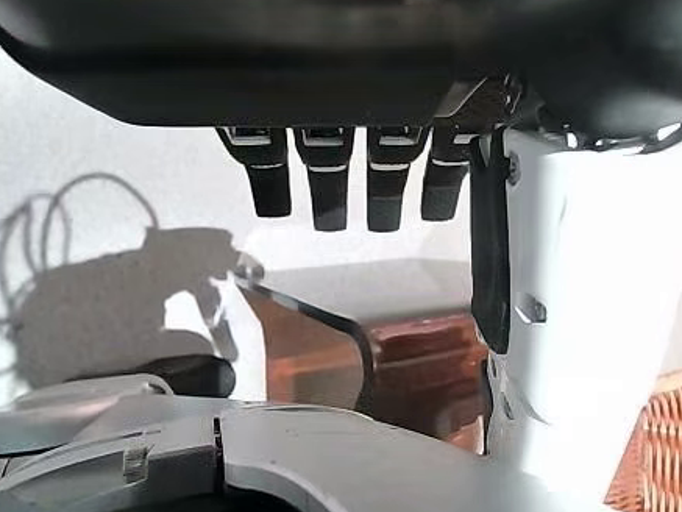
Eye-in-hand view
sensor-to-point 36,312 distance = 35.3 centimetres.
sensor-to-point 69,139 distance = 37.1 centimetres.
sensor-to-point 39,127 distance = 36.6 centimetres.
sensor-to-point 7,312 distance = 34.7 centimetres.
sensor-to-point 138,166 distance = 38.4 centimetres.
